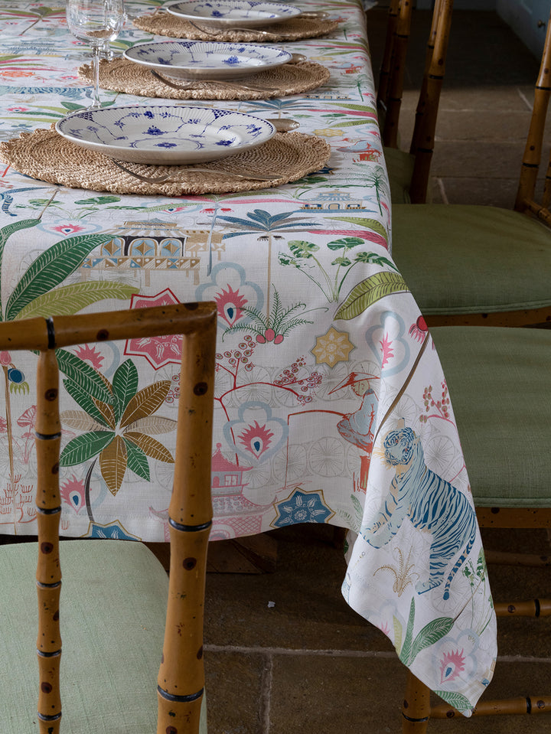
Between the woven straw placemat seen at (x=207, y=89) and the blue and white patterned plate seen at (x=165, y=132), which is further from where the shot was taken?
the woven straw placemat

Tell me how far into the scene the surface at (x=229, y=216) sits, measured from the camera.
1.31 m

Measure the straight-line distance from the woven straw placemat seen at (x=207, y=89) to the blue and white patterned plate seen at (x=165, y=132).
0.27 m

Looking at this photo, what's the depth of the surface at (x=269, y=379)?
1.25 m

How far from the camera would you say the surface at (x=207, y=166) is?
1.45 m

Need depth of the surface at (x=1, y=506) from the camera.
1.29 m

